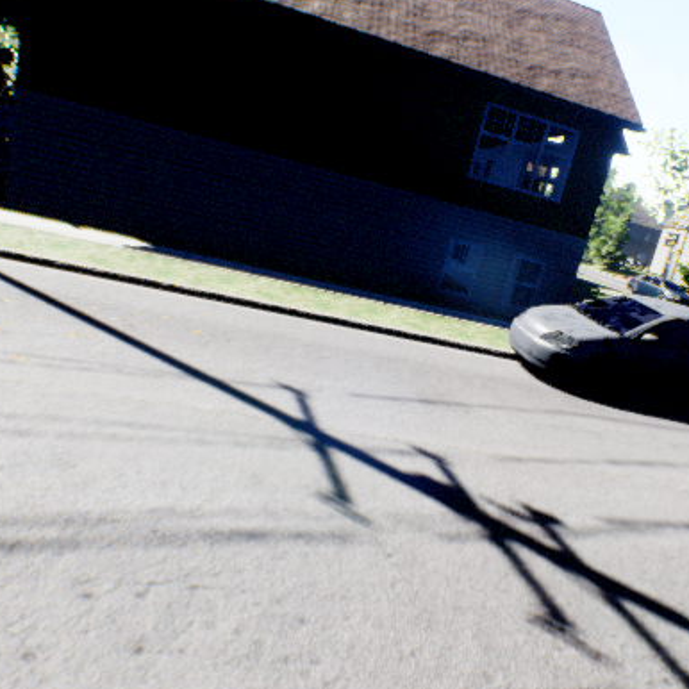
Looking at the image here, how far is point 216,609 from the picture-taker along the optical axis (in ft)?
10.2

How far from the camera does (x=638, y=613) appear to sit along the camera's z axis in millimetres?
3684

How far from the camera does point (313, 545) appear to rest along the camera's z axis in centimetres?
379

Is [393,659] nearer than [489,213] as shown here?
Yes

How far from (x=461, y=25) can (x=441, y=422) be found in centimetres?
1387

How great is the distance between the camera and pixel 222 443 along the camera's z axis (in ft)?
16.0

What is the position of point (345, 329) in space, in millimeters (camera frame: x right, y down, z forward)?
(69, -262, 9608)

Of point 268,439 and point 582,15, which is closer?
point 268,439

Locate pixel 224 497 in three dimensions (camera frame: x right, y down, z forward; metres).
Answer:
(-0.80, 1.05, 4.13)

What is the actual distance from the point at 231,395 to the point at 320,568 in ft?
8.71

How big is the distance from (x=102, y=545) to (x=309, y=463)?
5.71 ft

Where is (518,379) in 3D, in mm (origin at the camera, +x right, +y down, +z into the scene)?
(2825, 557, 8892)

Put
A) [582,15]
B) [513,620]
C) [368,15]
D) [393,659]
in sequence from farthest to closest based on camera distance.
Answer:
[582,15], [368,15], [513,620], [393,659]

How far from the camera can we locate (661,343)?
885cm

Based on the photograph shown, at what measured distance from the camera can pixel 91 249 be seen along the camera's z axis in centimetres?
1069

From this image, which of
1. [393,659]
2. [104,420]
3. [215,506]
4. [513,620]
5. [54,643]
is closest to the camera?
[54,643]

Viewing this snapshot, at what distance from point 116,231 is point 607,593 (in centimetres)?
1471

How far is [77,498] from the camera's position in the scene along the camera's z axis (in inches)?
151

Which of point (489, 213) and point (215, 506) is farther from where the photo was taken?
point (489, 213)

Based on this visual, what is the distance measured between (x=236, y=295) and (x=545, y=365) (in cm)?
516

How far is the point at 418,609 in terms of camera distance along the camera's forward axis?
338 centimetres

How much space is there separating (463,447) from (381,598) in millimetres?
2628

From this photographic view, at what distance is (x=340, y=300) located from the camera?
441 inches
